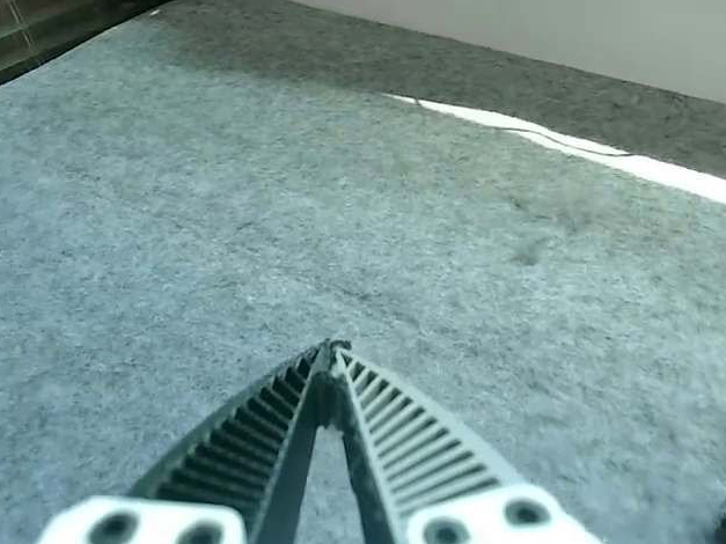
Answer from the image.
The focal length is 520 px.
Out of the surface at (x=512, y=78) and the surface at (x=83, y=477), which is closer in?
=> surface at (x=83, y=477)
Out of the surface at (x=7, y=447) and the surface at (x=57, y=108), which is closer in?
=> surface at (x=7, y=447)
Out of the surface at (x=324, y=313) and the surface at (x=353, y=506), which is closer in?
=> surface at (x=353, y=506)
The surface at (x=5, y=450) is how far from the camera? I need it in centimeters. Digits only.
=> 22
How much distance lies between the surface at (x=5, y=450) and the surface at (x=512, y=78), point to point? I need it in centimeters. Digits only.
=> 41
